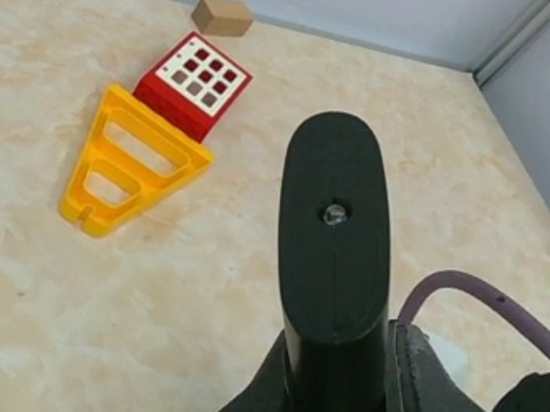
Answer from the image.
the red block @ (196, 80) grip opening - 62 millimetres
